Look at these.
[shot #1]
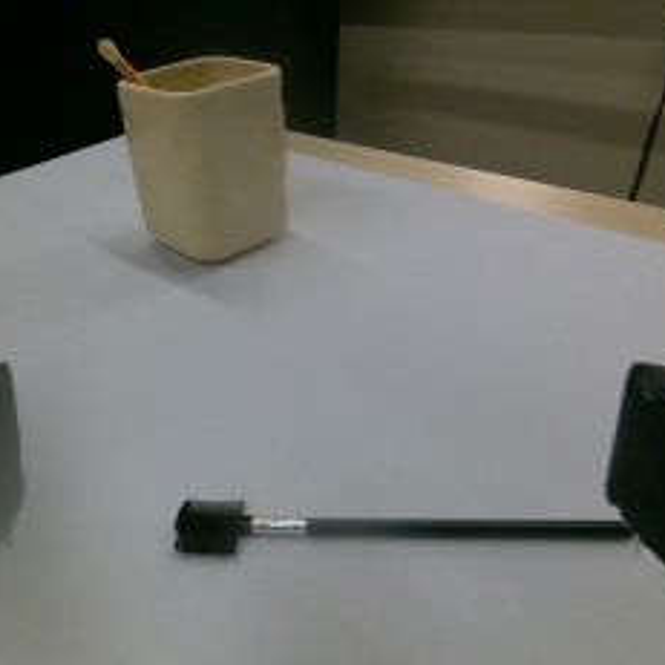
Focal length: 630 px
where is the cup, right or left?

left

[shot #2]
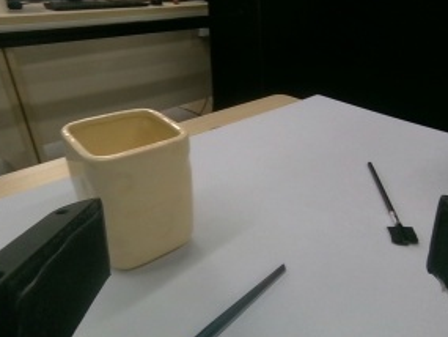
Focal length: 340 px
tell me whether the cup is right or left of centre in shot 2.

left

